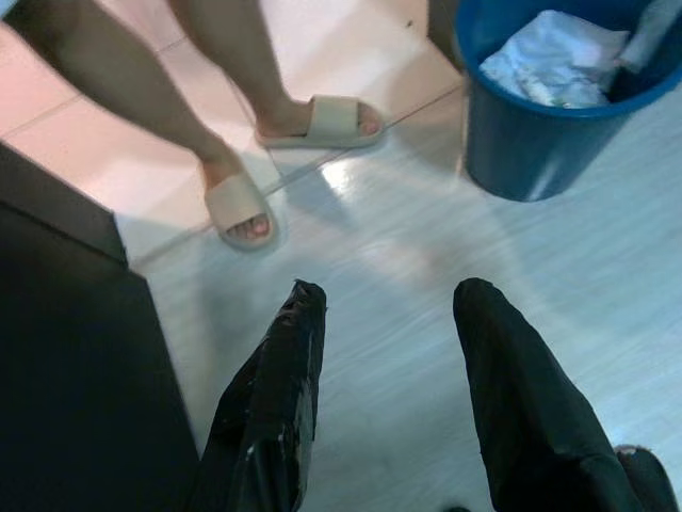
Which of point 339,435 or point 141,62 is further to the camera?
point 339,435

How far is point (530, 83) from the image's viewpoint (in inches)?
26.39

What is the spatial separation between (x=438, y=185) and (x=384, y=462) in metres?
0.48

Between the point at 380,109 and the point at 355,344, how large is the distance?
47.4cm

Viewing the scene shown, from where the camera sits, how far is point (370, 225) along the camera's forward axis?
80.3 cm

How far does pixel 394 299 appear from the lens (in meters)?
0.75

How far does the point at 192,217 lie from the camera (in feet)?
2.86

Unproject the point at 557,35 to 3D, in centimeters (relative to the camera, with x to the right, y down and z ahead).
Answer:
(33.1, -33.8, 66.8)

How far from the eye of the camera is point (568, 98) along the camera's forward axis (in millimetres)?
669

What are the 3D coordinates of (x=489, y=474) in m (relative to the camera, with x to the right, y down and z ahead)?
(0.025, 0.038, 0.075)

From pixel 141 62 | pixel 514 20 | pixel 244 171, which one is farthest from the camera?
pixel 244 171

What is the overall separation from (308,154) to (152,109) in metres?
0.32

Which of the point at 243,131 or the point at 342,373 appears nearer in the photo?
the point at 342,373

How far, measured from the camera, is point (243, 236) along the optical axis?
79.6 centimetres

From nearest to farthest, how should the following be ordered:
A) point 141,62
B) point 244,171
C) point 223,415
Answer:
point 223,415 → point 141,62 → point 244,171

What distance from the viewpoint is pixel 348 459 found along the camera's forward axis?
68.2 centimetres

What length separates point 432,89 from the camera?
87.6cm

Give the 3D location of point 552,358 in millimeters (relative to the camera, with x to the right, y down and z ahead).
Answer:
(35, 18, 73)

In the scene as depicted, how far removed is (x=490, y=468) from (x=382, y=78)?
3.048 ft

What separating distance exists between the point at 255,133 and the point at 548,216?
0.58 metres

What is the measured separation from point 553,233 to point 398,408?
391 mm

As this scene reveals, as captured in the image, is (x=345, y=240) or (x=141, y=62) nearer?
(x=141, y=62)

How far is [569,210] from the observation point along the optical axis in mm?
743
